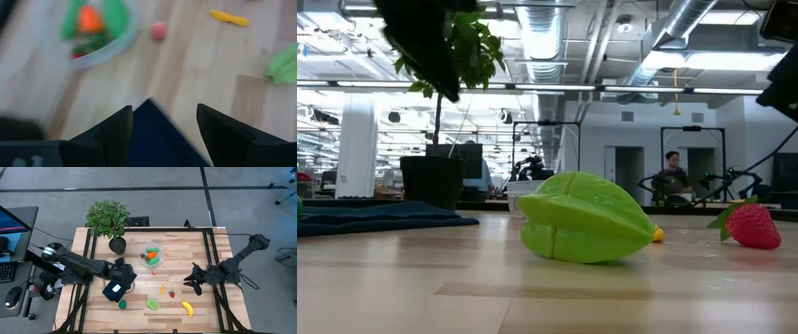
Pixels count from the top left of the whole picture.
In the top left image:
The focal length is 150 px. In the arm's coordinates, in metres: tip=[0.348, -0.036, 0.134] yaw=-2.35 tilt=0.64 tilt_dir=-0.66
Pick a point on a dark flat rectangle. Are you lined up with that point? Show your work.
Dark flat rectangle: at (157, 134)
Where the gripper would land if lowered vertically: (164, 121)
Offset right in the image ≈ -0.011 m
Offset up in the image ≈ -0.020 m
Image right, in the arm's axes = (cos(yaw), sin(yaw)) = (cos(-2.35), sin(-2.35)) = (-0.703, -0.711)
Image up, in the arm's axes = (-sin(yaw), cos(yaw)) = (0.711, -0.703)
Move = offset right · image right + offset up · image up = -0.011 · (-0.703, -0.711) + (-0.020) · (0.711, -0.703) = (-0.006, 0.022) m
New position = tip + move = (0.348, -0.036) + (-0.006, 0.022) = (0.342, -0.014) m
Distance to move = √((-0.006)² + 0.022²) = 0.023 m
Lined up (within 0.02 m)? 0.023 ≥ 0.02, so no
